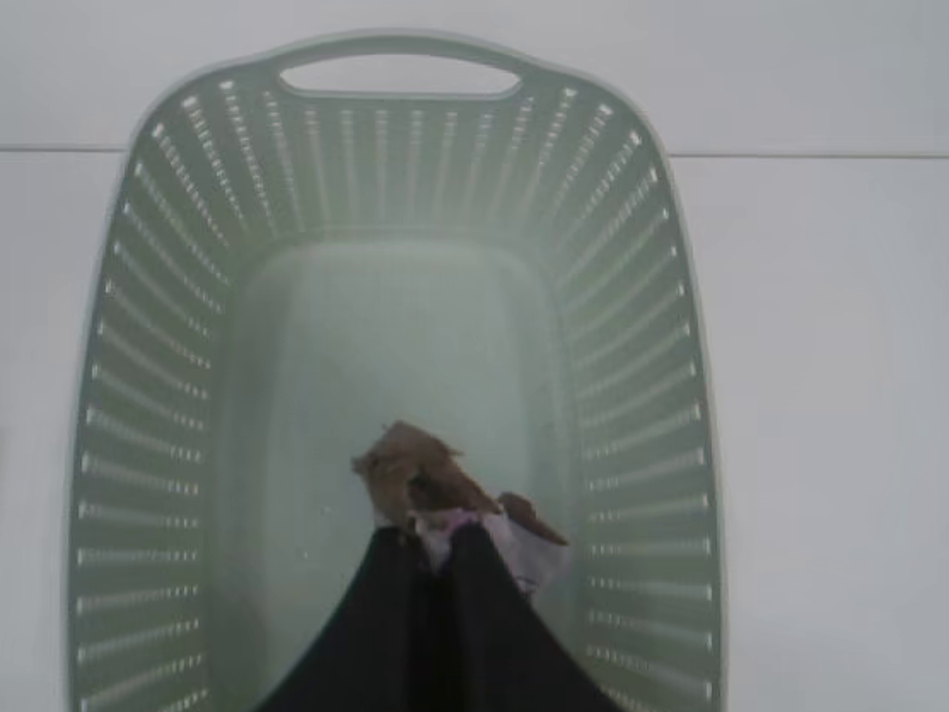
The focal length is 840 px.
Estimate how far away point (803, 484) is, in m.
0.308
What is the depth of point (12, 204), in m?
0.316
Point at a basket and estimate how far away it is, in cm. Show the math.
Pixel: (142, 514)
Edge pixels: (73, 439), (703, 392)
Span in pixels = sqrt((703 - 73)^2 + (439 - 392)^2) = 632 px
Real span: about 16.1 cm
Depth = focal length * real span / span in pixels = 840 * 16.1 / 632 = 21.4 cm
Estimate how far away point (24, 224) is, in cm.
31.5
